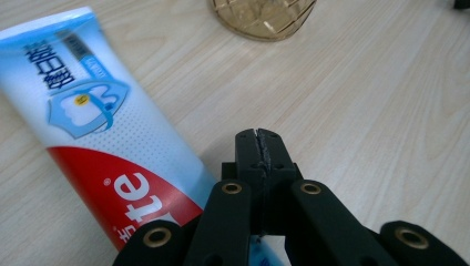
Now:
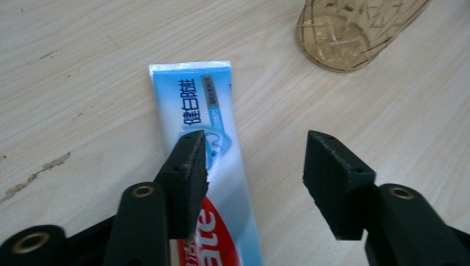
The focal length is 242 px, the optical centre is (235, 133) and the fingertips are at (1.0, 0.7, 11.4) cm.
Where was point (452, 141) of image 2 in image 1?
[399, 114]
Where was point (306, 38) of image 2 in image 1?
[218, 1]
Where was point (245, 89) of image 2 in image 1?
[137, 65]
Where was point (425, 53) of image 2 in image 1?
[362, 19]
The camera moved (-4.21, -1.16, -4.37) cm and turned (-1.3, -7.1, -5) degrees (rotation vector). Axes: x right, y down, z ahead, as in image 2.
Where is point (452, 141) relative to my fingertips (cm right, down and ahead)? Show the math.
In image 1: (399, 114)
Lens distortion: small
With the camera's turn undone = (399, 114) rotated by (1.3, 7.1, 5) degrees = (449, 124)
Parallax in y = 124 − 141 = -17 px
Pixels from centre = 124 − 133 = -9 px
Depth = (focal length × move down − pixels from centre × move ahead) / parallax = (242 × (-1.16) − (-9) × (-4.37)) / (-17) = (-280.72 − 39.33) / (-17) = -320.05 / (-17) = 18.8 cm
Right of the camera ≈ 17.1 cm
Down from the camera ≈ 0.6 cm
From the fingertips = (right, down, depth) − fingertips = (17.1, 0.6, 18.8) − (1.0, 0.7, 11.4) = (16.1, -0.1, 7.4) cm
Would the fingertips close on that exact spot? no
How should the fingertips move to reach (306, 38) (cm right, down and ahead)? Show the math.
In image 1: (218, 1)
Lens distortion: small
With the camera's turn undone = (218, 1) rotated by (1.3, 7.1, 5) degrees = (260, -6)
Parallax in x = 260 − 306 = -46 px
Pixels from centre = 260 − 235 = 25 px
Depth = (focal length × move right − pixels from centre × move ahead) / parallax = (242 × (-4.21) − 25 × (-4.37)) / (-46) = (-1018.82 − (-109.25)) / (-46) = -909.57 / (-46) = 19.8 cm
Right of the camera = (x − centre x) × depth / focal length = (306 − 235) × 19.8 / 242 = 5.8 cm
Down from the camera = (y − centre y) × depth / focal length = (38 − 133) × 19.8 / 242 = -7.8 cm
From the fingertips = (right, down, depth) − fingertips = (5.8, -7.8, 19.8) − (1.0, 0.7, 11.4) = (4.8, -8.5, 8.4) cm
Would the fingertips close on that exact spot? no
